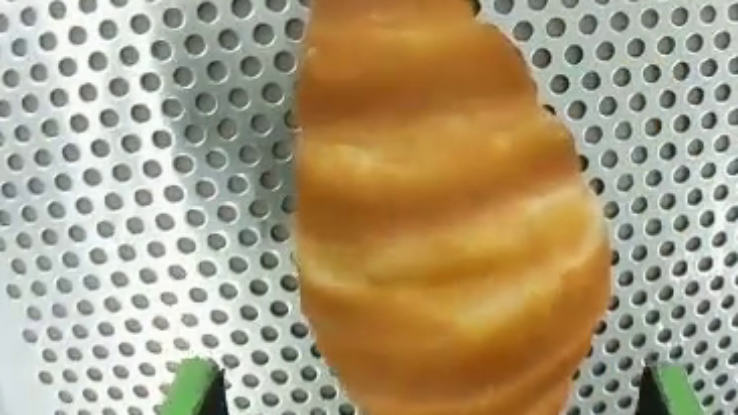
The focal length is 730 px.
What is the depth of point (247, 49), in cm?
16.4
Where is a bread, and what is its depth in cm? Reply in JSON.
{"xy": [454, 246], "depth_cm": 13.7}
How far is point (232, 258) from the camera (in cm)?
18.0
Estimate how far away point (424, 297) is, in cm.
13.8
